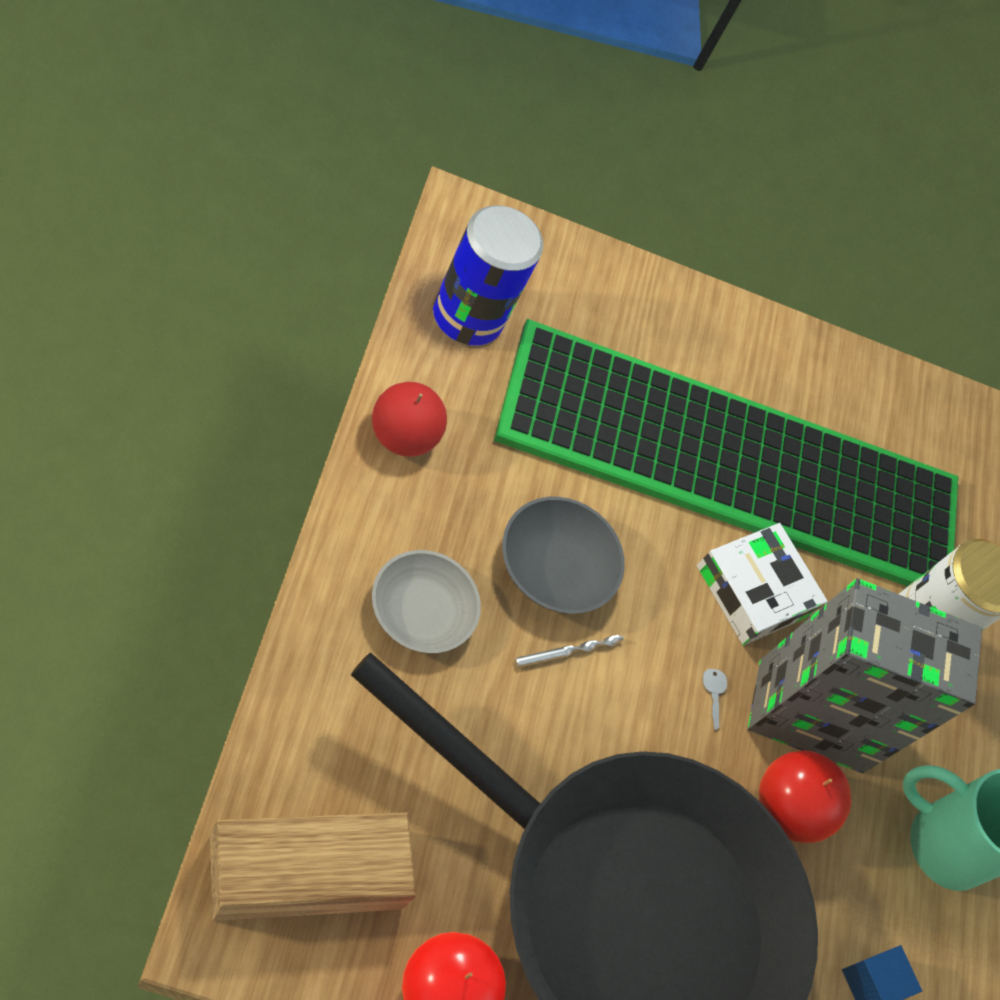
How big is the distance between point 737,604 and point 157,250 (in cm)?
114.0

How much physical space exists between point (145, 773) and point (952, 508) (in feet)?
3.110

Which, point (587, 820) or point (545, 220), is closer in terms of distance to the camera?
point (587, 820)

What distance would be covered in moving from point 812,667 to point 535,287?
451 millimetres

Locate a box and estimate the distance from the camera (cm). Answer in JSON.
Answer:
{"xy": [761, 583], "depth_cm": 125.1}

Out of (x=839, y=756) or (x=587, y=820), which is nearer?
(x=587, y=820)

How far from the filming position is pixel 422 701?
3.534 feet

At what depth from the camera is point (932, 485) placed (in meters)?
1.374

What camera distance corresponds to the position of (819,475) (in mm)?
1344

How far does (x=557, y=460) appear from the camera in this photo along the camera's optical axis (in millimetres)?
1280

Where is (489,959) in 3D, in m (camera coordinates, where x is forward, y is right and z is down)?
(1.009, -0.007, 0.312)

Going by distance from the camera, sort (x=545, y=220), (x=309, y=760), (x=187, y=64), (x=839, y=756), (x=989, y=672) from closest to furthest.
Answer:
(x=309, y=760)
(x=839, y=756)
(x=989, y=672)
(x=545, y=220)
(x=187, y=64)

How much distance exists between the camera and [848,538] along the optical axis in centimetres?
131.8

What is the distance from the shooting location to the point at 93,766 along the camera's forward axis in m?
1.704

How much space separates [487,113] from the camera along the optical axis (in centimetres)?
235.3

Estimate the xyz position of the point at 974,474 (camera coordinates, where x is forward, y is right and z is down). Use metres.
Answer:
(1.418, 0.453, -0.024)

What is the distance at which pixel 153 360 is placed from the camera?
6.472 ft

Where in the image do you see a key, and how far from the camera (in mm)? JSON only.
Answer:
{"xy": [715, 690], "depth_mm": 1223}

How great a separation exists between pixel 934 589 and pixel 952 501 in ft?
0.572
